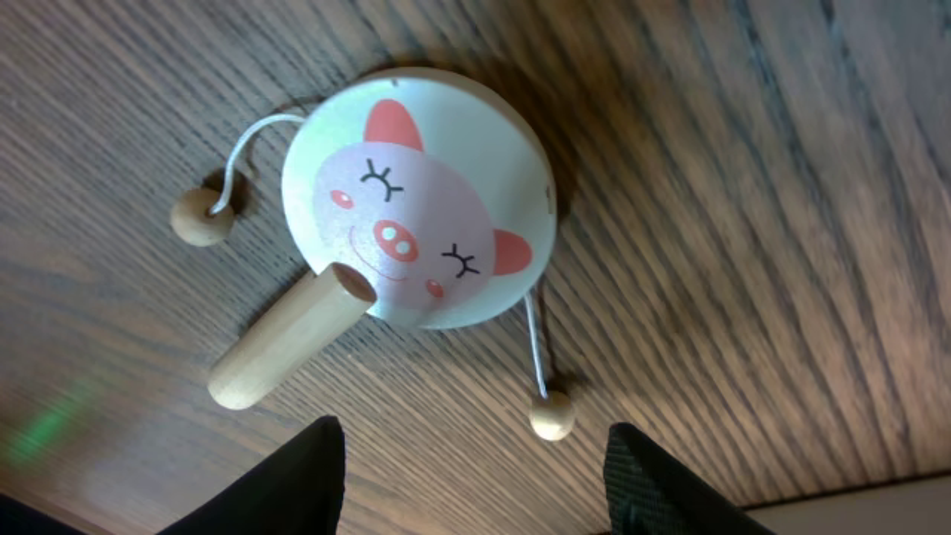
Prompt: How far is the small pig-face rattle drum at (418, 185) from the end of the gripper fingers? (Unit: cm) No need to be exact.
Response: Distance from the claw tips to the small pig-face rattle drum at (418, 185) is estimated at 5 centimeters.

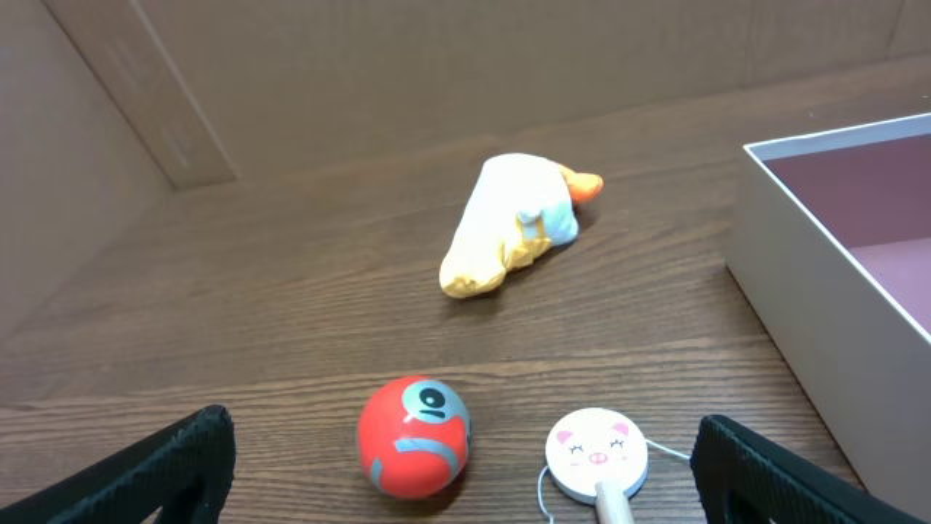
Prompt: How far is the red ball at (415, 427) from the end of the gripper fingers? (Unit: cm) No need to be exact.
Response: Distance from the claw tips to the red ball at (415, 427) is estimated at 13 centimeters.

